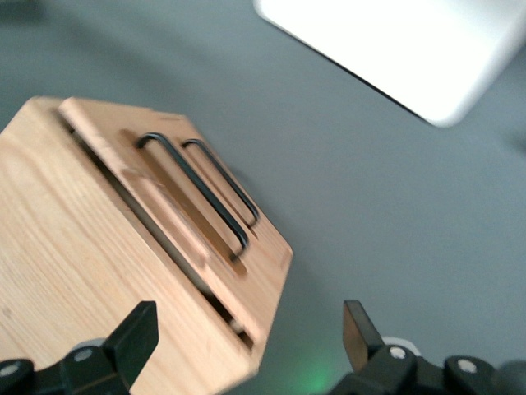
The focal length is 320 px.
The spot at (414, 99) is 0 mm above the table.
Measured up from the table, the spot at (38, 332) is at 363 mm.
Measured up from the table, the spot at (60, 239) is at 366 mm.
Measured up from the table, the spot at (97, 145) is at 350 mm.
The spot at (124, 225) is 367 mm above the table.
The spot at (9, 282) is 364 mm above the table.
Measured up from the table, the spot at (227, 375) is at 367 mm.
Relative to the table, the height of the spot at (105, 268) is 366 mm.
